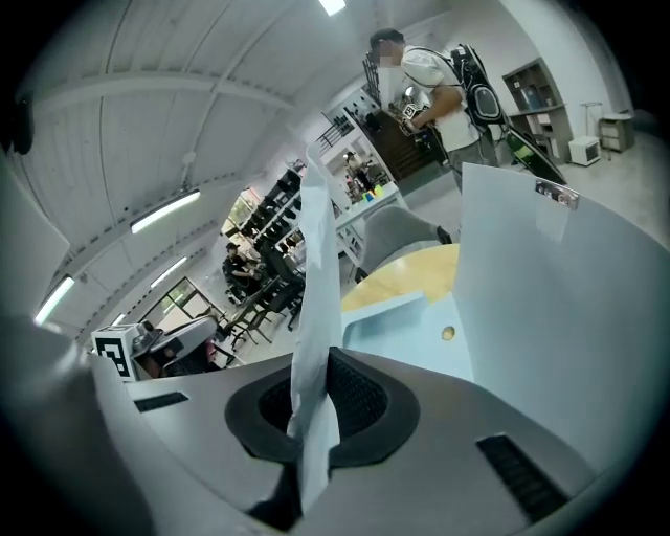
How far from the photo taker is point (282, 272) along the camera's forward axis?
2.071 m

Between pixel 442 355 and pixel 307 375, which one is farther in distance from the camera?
pixel 442 355

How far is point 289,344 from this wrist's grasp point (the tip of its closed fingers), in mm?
2107

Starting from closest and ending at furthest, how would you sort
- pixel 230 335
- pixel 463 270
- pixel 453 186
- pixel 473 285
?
pixel 473 285
pixel 463 270
pixel 453 186
pixel 230 335

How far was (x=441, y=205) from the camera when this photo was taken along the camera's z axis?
194.2 cm

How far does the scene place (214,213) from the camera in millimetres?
3378

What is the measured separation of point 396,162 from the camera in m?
3.496

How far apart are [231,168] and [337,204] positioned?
7.356 feet

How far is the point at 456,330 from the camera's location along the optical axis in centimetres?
22.3

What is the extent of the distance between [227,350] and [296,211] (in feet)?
10.935

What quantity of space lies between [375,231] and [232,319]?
91.42 inches

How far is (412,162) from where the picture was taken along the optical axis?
3.372 m

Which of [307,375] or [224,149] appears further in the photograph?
[224,149]

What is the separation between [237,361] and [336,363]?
3.375 m

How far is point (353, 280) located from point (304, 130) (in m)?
7.161

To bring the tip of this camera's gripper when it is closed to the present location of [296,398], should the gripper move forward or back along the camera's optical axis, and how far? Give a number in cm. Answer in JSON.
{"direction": "back", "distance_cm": 3.7}

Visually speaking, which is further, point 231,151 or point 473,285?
point 231,151

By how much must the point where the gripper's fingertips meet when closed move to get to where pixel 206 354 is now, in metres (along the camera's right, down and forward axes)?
(-0.205, 0.091, 0.101)

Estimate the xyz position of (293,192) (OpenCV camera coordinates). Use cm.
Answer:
(-63.0, -126.9, 240.5)

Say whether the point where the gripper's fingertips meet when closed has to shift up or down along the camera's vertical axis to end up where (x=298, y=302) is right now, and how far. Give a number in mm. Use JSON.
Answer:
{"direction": "down", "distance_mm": 420}

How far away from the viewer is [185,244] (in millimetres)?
3006

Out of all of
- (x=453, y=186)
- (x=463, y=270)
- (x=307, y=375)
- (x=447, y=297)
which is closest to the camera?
(x=307, y=375)

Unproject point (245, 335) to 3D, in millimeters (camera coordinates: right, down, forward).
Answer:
(-1916, 1460, 3109)

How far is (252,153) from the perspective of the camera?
8.106 feet

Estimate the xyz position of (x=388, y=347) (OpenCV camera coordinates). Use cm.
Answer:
(11.8, 16.2, 30.1)

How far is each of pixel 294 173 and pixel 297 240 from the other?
1.295 m

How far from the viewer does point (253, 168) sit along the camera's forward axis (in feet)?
8.663
